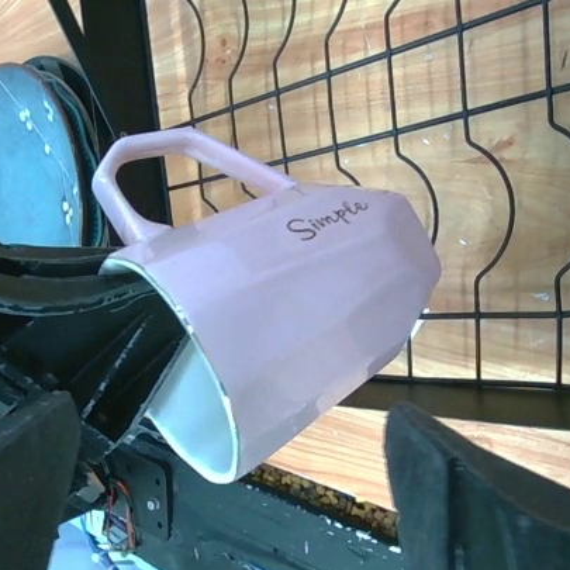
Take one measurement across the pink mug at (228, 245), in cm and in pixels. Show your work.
Real span ≈ 11.5 cm
Edge pixels: (141, 135), (346, 396)
Apparent span = √((346 − 141)² + (396 − 135)²) = 332 px
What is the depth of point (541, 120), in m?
0.251
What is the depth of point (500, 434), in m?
0.306
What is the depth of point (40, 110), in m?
0.459
